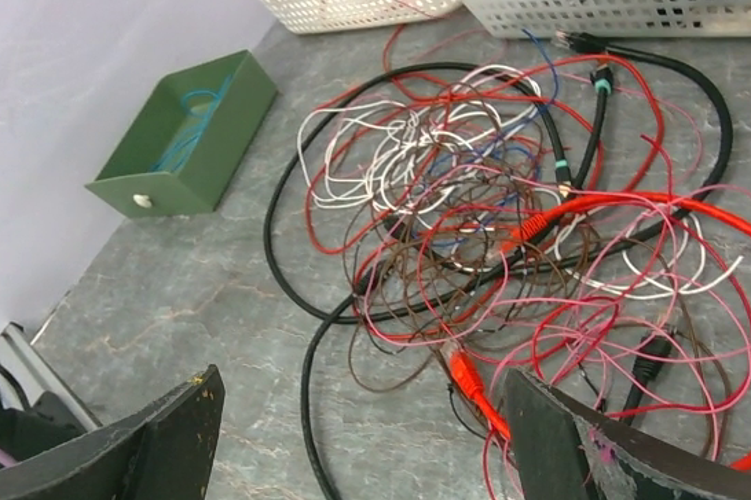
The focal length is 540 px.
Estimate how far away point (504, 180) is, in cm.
40.2
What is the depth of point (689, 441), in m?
0.263
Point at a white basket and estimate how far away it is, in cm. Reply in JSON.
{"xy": [307, 4], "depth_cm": 62.7}
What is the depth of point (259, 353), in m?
0.449
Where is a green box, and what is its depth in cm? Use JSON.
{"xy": [182, 173], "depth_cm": 55.6}
